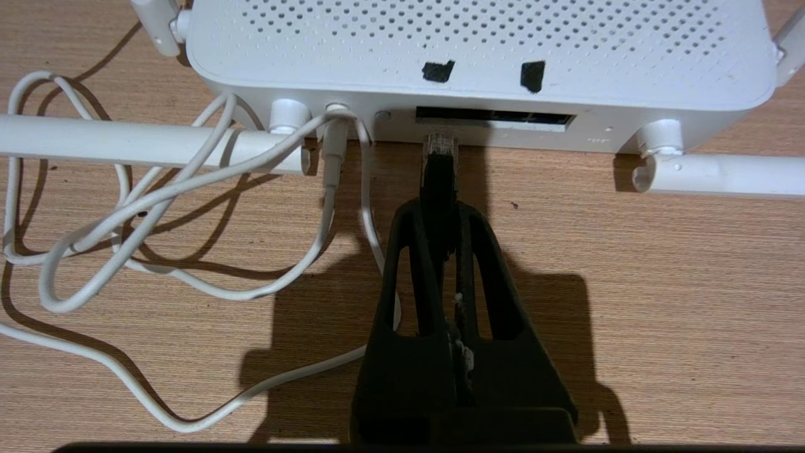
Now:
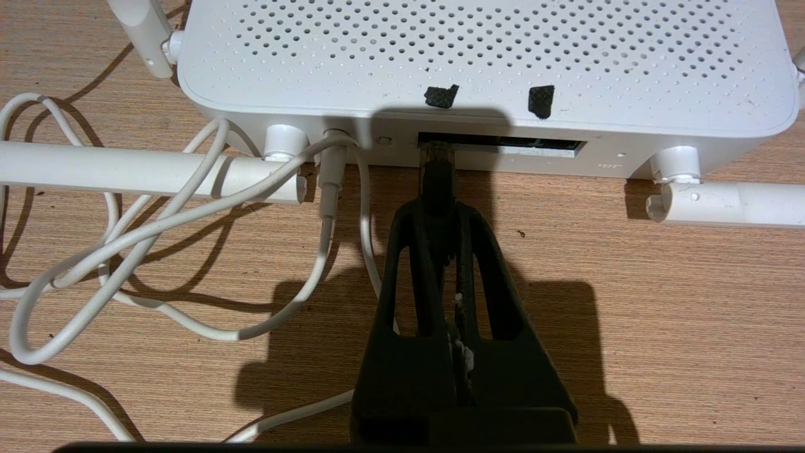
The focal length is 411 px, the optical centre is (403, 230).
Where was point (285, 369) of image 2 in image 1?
[290, 332]
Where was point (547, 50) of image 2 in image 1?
[539, 28]
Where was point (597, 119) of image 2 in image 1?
[585, 93]
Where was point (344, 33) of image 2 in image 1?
[346, 11]
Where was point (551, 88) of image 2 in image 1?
[542, 63]
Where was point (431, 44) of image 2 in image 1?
[429, 22]
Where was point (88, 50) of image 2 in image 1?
[95, 30]
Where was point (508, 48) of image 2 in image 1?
[501, 25]
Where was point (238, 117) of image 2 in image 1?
[245, 91]
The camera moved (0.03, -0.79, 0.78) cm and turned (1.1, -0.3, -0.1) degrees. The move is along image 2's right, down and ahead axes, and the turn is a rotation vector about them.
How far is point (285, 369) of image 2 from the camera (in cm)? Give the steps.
In image 1: (290, 332)
Lens distortion: small
Corrected for the turn = (290, 332) rotated by (-1.1, 0.3, 0.1) degrees = (292, 340)
Parallax in y = 340 − 369 = -29 px
Pixels from centre = 340 − 230 = 110 px
Depth = (focal length × move down − pixels from centre × move ahead) ÷ parallax = (411 × (-0.79) − 110 × 0.78) ÷ (-29) = (-324.69 − 85.8) ÷ (-29) = -410.49 ÷ (-29) = 14.2 cm
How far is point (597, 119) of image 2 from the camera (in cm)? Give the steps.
In image 1: (585, 93)
Lens distortion: small
Corrected for the turn = (585, 93) rotated by (-1.1, 0.3, 0.1) degrees = (587, 102)
Parallax in y = 102 − 119 = -17 px
Pixels from centre = 102 − 230 = -128 px
Depth = (focal length × move down − pixels from centre × move ahead) ÷ parallax = (411 × (-0.79) − (-128) × 0.78) ÷ (-17) = (-324.69 − (-99.84)) ÷ (-17) = -224.85 ÷ (-17) = 13.2 cm
